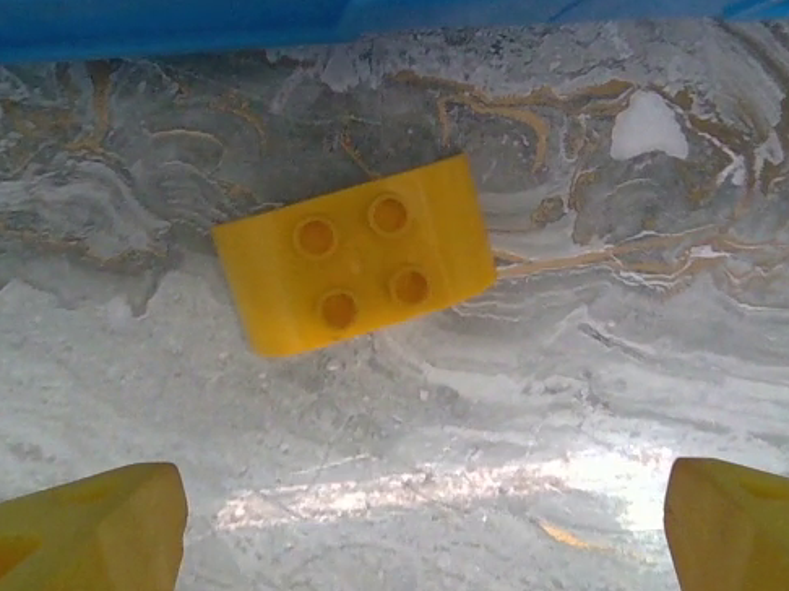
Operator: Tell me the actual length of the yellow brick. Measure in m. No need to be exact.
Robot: approx. 0.06 meters
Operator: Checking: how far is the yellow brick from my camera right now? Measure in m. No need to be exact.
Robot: approx. 0.14 meters
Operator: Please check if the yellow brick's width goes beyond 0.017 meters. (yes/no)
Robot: yes
